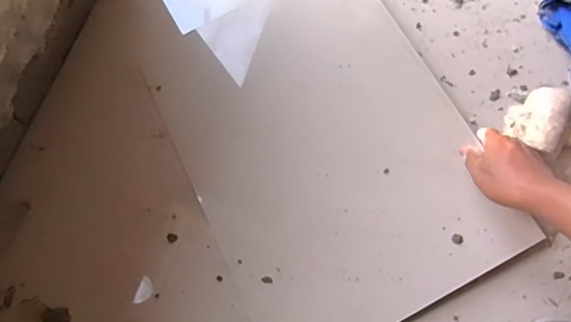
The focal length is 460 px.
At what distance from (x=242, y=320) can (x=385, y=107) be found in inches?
12.62

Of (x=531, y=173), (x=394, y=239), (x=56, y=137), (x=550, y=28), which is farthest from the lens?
(x=56, y=137)

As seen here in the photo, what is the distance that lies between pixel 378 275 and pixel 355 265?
30 millimetres

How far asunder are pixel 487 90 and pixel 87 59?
22.80 inches

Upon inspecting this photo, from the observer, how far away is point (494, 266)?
0.52 metres

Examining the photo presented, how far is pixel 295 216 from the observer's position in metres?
0.58

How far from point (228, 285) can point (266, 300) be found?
0.174ft

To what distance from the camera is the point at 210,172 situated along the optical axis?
2.058 feet

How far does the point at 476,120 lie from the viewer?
0.60 m

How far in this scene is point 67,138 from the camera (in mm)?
682

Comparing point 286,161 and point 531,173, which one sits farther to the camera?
point 286,161

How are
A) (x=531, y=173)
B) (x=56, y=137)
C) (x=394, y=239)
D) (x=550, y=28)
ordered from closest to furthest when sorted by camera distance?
(x=531, y=173) → (x=394, y=239) → (x=550, y=28) → (x=56, y=137)

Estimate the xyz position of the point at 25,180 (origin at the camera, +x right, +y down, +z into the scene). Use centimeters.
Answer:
(-34.5, 2.7, 66.6)

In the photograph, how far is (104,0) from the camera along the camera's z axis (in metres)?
0.76

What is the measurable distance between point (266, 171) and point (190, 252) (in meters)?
0.14

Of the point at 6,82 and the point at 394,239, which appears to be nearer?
the point at 394,239

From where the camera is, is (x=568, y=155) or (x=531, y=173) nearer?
(x=531, y=173)

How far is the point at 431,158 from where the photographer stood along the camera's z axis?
0.57m

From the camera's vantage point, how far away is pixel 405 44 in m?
0.62

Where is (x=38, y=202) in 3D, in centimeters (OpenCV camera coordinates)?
(-32.5, 5.6, 65.8)

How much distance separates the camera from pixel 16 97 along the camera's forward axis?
672mm

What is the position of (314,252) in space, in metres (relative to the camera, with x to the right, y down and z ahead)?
(0.037, 0.111, 0.564)

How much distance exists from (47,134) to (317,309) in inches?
17.65
